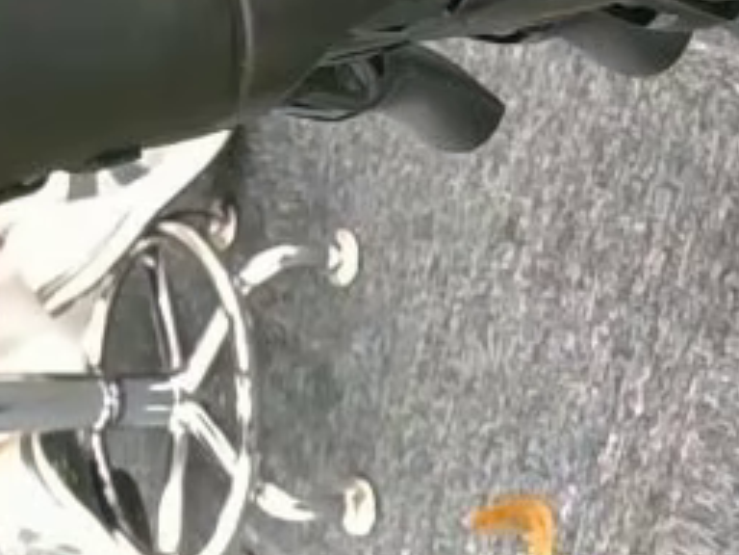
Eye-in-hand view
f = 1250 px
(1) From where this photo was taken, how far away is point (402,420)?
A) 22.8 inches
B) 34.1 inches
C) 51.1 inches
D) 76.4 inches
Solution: B)
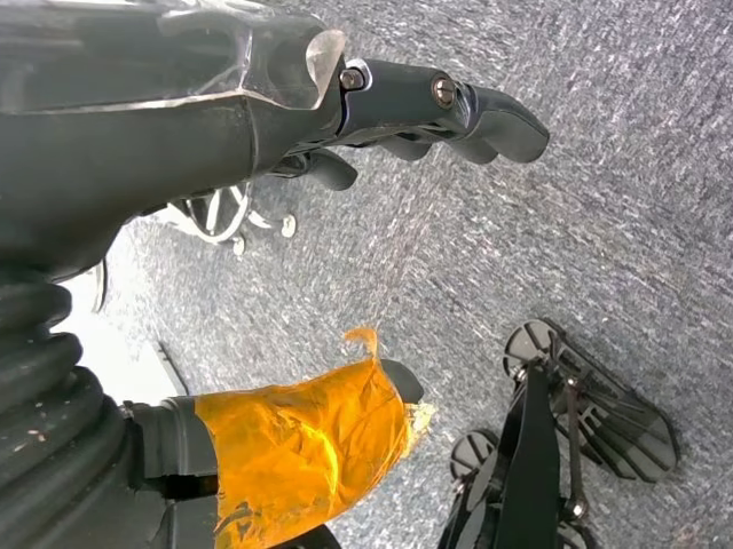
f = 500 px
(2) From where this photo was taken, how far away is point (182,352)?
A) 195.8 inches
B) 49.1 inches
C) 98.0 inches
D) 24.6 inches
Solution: B)
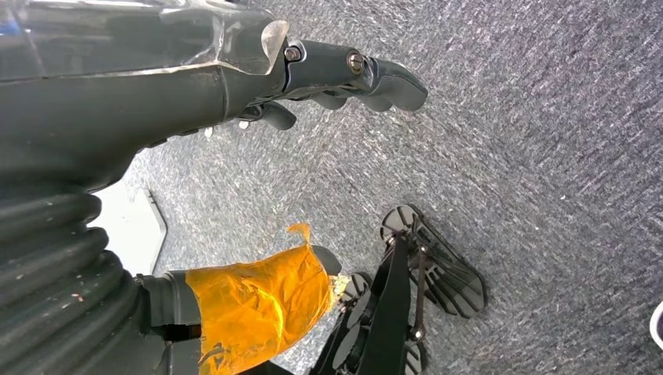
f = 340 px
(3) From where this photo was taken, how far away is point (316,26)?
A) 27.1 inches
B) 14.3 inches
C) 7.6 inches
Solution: A)
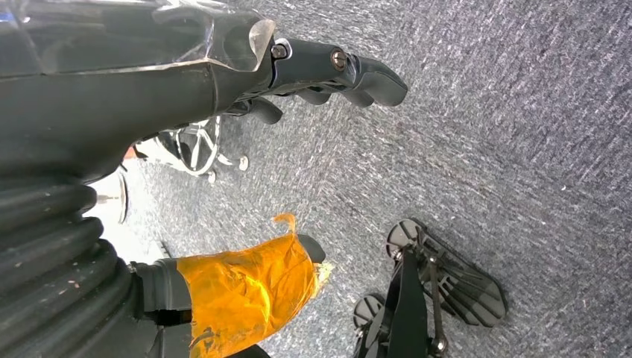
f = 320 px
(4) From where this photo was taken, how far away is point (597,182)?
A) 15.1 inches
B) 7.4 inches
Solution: A)
